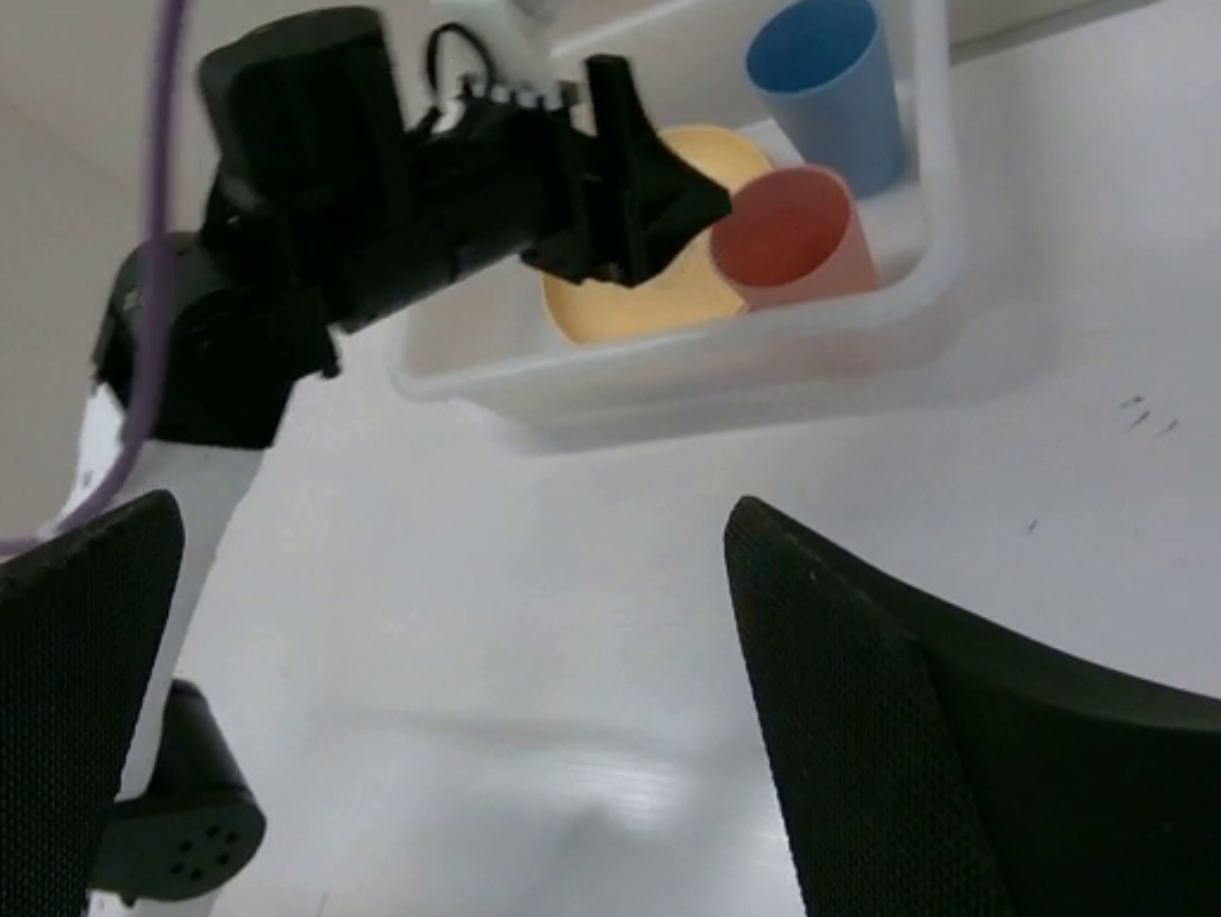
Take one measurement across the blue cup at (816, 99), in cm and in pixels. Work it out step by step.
Actual span ≈ 7.8 cm
Edge pixels: (768, 108), (892, 86)
Span in pixels = √((892 - 768)² + (108 - 86)²) = 126 px
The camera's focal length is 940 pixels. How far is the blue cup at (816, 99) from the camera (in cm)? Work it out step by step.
Depth = focal length × actual span / span in pixels = 940 × 7.8 / 126 = 58.2 cm
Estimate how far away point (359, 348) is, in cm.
93.6
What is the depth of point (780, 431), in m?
0.625
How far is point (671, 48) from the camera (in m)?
0.713
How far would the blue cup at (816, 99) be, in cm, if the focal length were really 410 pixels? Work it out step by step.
Depth = focal length × actual span / span in pixels = 410 × 7.8 / 126 = 25.4 cm
